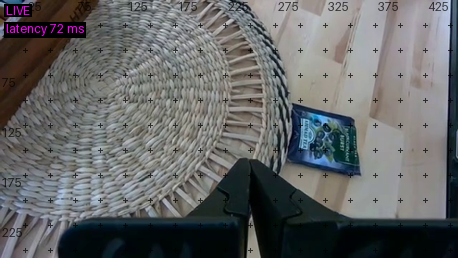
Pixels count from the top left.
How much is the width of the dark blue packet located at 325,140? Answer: around 2.7 inches
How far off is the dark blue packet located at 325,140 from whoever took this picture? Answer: around 9.4 inches
